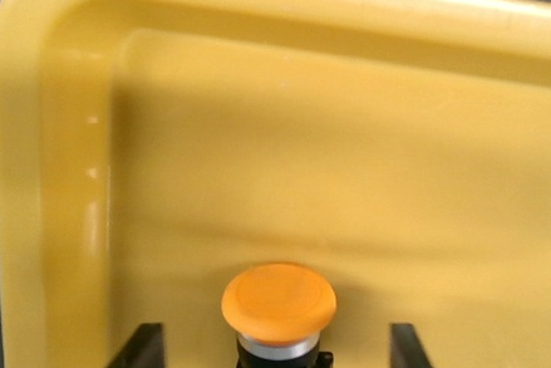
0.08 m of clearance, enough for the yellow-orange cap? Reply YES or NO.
YES.
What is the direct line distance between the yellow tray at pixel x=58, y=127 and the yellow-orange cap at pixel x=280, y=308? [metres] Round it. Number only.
0.09
